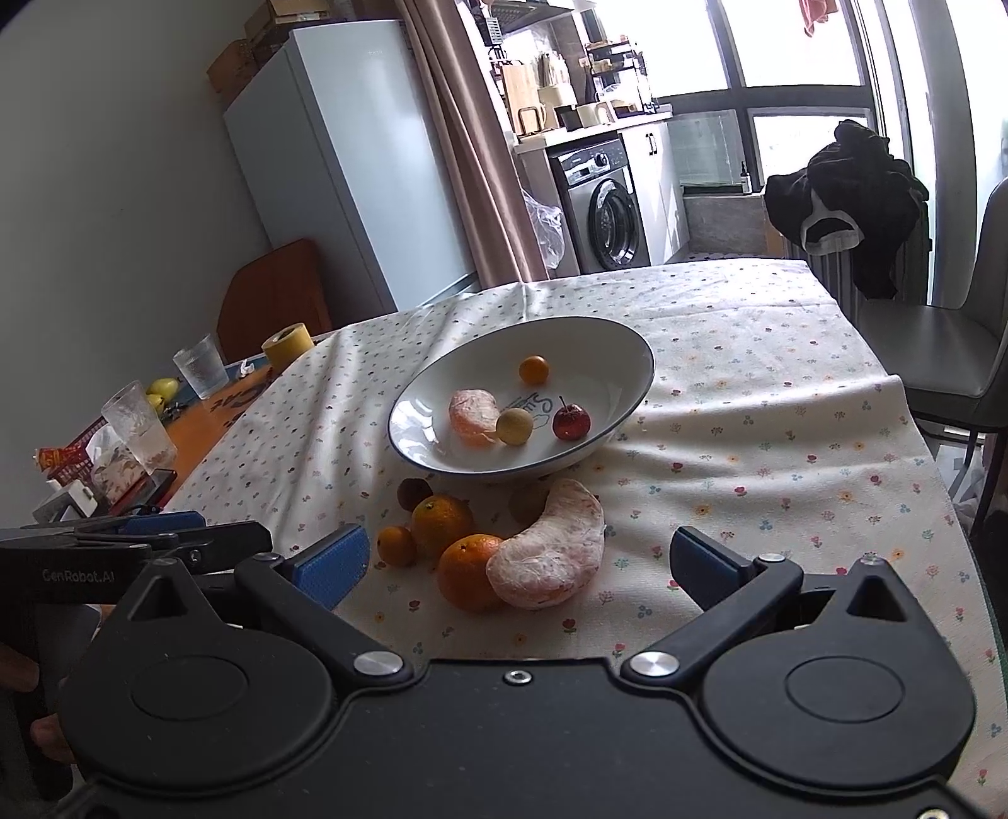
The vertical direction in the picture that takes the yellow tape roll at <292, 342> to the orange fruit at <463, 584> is down.
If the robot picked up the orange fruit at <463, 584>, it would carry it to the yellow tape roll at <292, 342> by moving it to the left in the frame.
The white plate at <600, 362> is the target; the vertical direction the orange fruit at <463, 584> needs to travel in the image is up.
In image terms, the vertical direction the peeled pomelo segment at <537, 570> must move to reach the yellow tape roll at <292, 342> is up.
